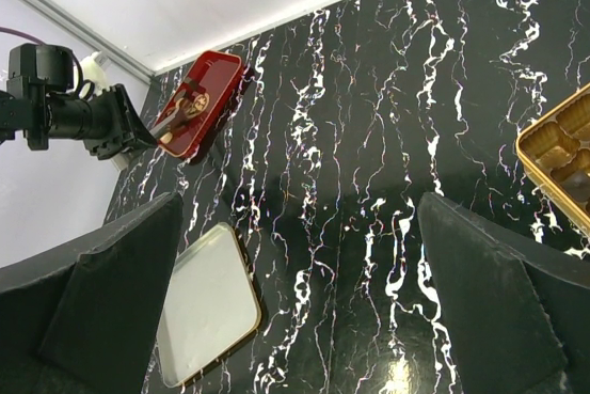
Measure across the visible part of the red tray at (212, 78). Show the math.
Actual size ≈ 24.0 cm
Edge pixels: (167, 150), (227, 54)
Size in pixels = √((227 − 167)² + (150 − 54)²) = 113 px
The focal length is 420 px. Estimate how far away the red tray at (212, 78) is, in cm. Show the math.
Distance from the camera = focal length × actual size ÷ size in pixels = 420 × 24.0 ÷ 113 = 89.2 cm
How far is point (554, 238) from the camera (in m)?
0.417
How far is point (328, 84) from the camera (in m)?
0.700
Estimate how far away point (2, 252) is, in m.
0.784
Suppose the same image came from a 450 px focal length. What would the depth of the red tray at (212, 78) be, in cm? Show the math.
Distance from the camera = focal length × actual size ÷ size in pixels = 450 × 24.0 ÷ 113 = 95.6 cm
